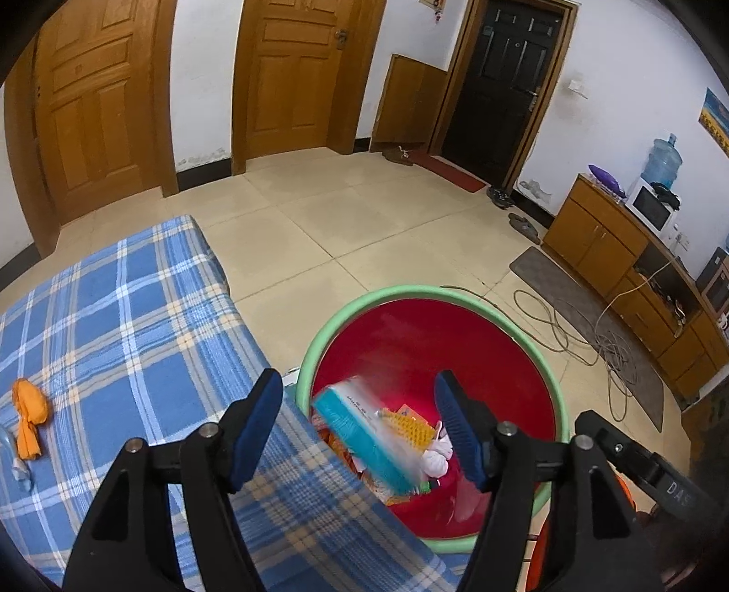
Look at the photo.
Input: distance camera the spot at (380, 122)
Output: 197.7 cm.
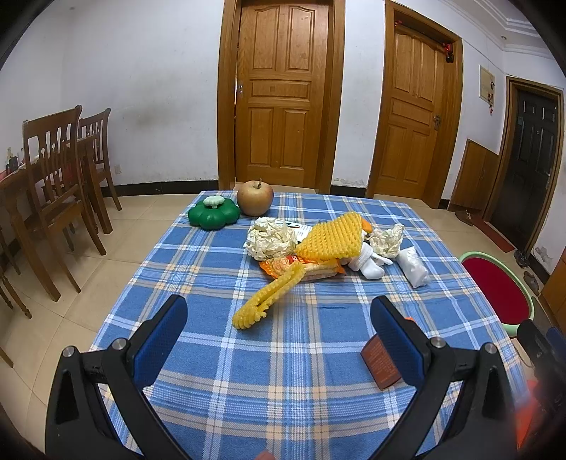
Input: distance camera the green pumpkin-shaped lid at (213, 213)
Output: 36.1 cm.
